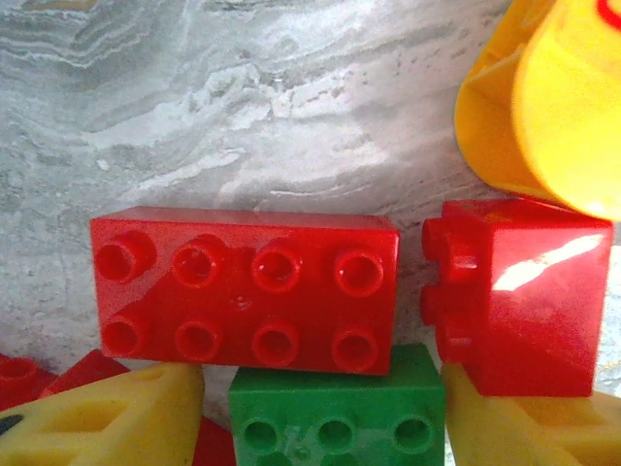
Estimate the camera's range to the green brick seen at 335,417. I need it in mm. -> In this image, the depth of the green brick seen at 335,417 is roughly 77 mm.
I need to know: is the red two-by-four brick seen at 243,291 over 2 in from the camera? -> yes
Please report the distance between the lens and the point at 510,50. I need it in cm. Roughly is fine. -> Seen from the camera, the point at 510,50 lies at a depth of 7 cm.
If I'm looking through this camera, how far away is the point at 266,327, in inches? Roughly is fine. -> The point at 266,327 is at a depth of 3 in.
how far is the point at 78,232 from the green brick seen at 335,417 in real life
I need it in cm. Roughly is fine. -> The point at 78,232 lies at a distance from the green brick seen at 335,417 of about 8 cm.
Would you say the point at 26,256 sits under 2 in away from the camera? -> no
